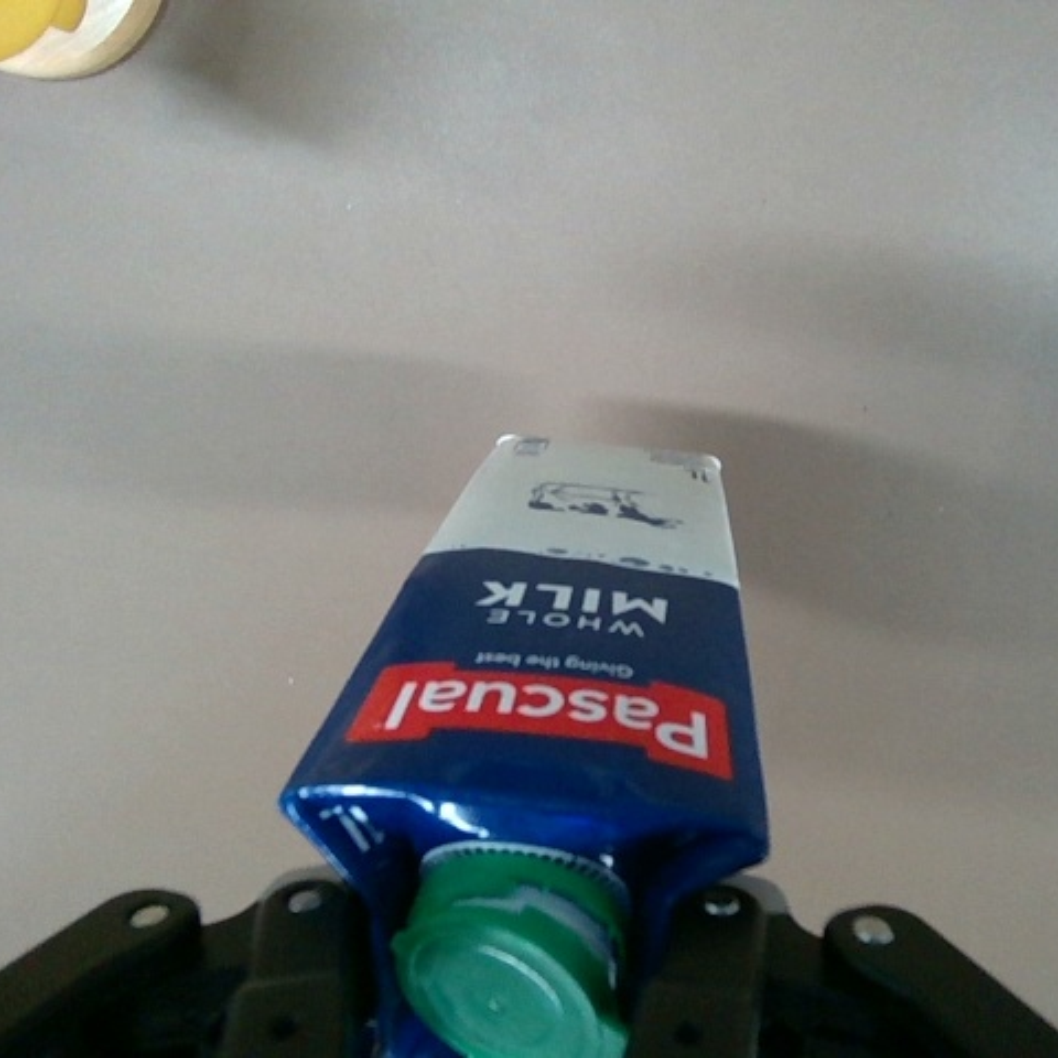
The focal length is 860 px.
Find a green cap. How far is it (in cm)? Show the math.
Location: (516, 970)
Endpoints: (393, 949), (624, 949)
Size in pixels = 624 - 393 = 231 px
Real size ~ 3.0 cm
Depth = focal length * real size / size in pixels = 860 * 3.0 / 231 = 11.2 cm
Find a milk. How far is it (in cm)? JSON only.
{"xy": [547, 682], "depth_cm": 12.7}
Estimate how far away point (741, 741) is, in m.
0.122
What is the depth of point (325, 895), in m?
0.118
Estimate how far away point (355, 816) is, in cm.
11.2
